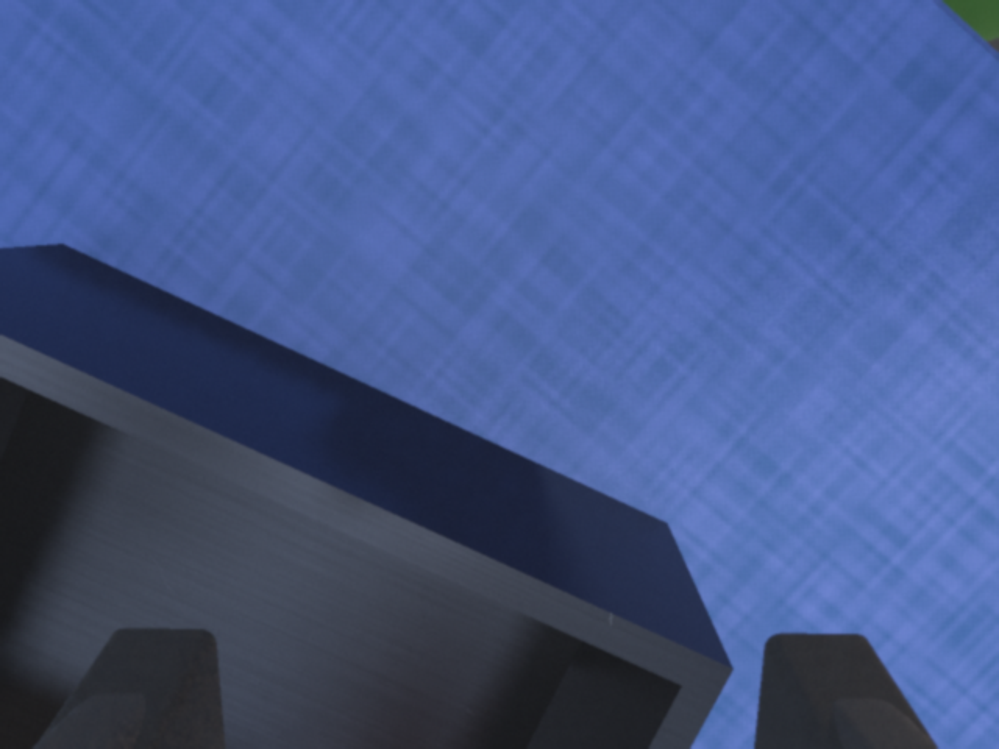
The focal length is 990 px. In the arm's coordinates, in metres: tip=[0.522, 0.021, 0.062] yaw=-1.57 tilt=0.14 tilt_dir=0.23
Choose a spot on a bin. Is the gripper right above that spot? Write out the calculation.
Bin: pixel (295, 579)
Going straight down, the gripper lands at: (510, 437)
Offset right in the image ~ -0.044 m
Offset up in the image ~ -0.030 m
Image right, in the arm's axes = (cos(yaw), sin(yaw)) = (cos(-1.57), sin(-1.57)) = (0.001, -1.000)
Image up, in the arm's axes = (-sin(yaw), cos(yaw)) = (1.000, 0.001)
Move = offset right * image right + offset up * image up = -0.044 * (0.001, -1.000) + (-0.030) * (1.000, 0.001) = (-0.030, 0.044) m
Goal = tip + move = (0.522, 0.021) + (-0.030, 0.044) = (0.492, 0.065) m
Length of the move = sqrt((-0.030)**2 + 0.044**2) = 0.053 m
Lined up (within 0.02 m)? 0.053 >= 0.02, so no
